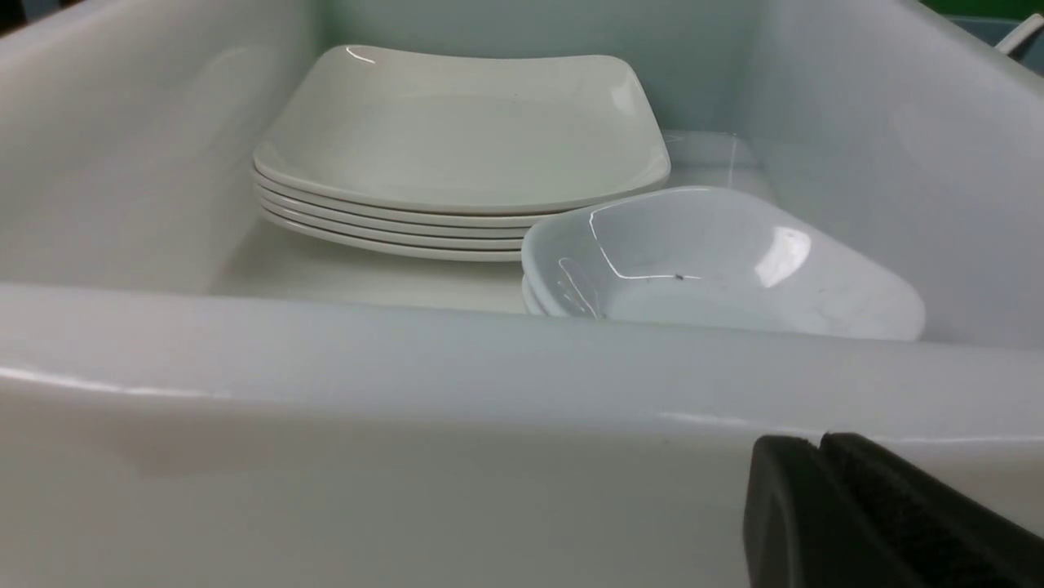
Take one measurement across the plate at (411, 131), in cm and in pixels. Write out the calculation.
Real span ≈ 23.8 cm
Edge pixels: (273, 124), (662, 140)
Apparent span = sqrt((662 - 273)^2 + (140 - 124)^2) = 389 px
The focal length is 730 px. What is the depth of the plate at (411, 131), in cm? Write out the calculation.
Distance from the camera = focal length * real span / apparent span = 730 * 23.8 / 389 = 44.7 cm
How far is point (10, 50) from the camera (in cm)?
27.9
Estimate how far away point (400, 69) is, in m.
0.541
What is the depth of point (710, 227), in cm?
29.6
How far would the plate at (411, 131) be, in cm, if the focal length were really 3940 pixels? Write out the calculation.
Distance from the camera = focal length * real span / apparent span = 3940 * 23.8 / 389 = 241.1 cm
